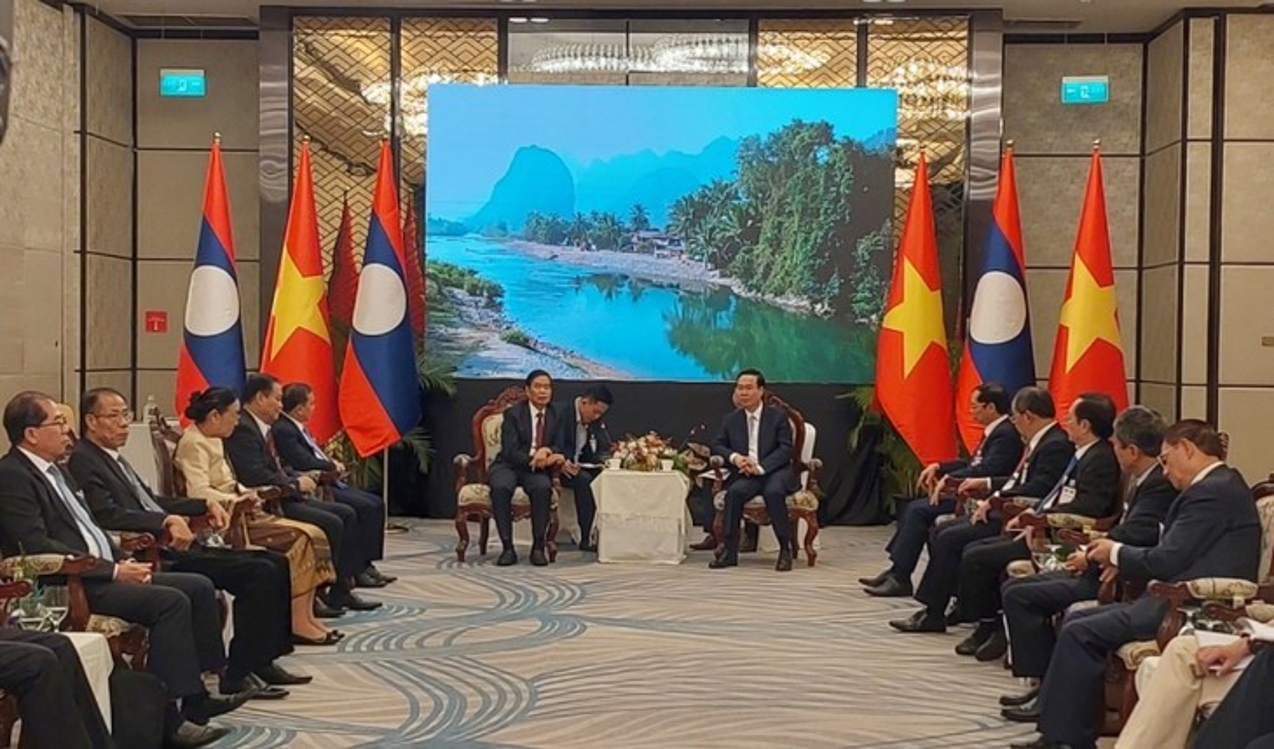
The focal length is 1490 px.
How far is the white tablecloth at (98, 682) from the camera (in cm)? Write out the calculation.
Endpoints: (66, 631), (112, 724)
Physical span ≈ 31.8 cm
Span in the image = √((112 - 66)² + (724 - 631)²) = 104 px
Depth = focal length × physical span / span in the image = 1490 × 31.8 / 104 = 455.6 cm
